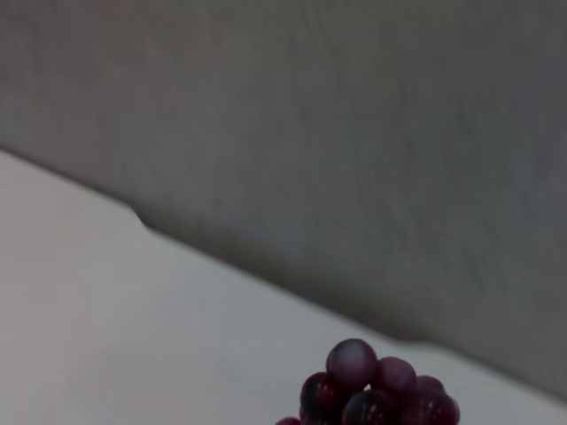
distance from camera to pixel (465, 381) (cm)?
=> 53.2 centimetres or so.
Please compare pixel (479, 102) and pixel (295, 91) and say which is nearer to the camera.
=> Pretty sure it's pixel (479, 102).
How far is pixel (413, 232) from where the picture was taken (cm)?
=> Depth: 53.1 centimetres.
